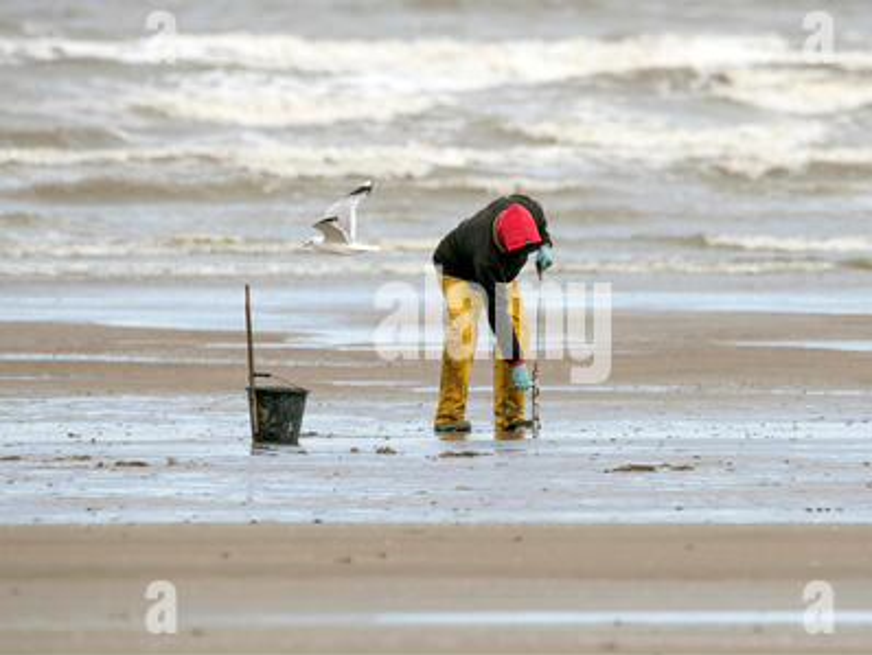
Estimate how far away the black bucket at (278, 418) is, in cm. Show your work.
Edge pixels: (249, 395), (308, 395)
Real span ≈ 30.0 cm
Apparent span = 308 - 249 = 59 px
Focal length ≈ 3680 px
Depth = focal length * real span / apparent span = 3680 * 30.0 / 59 = 1871.2 cm
